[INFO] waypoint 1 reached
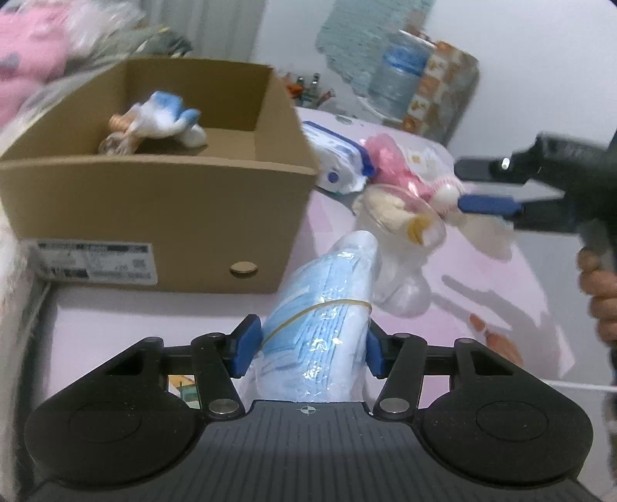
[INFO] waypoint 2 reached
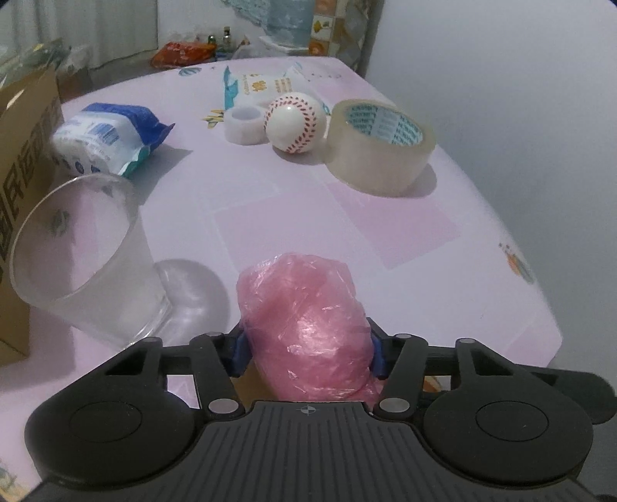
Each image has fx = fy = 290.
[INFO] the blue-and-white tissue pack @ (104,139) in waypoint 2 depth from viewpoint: 6.8 inches
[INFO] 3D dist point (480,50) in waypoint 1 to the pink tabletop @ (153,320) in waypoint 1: 53.5 inches
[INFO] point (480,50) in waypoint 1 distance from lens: 31.8 inches
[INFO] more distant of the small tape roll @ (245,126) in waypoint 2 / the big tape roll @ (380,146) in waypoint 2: the small tape roll
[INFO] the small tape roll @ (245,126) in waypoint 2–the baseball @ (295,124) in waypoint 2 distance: 2.2 inches
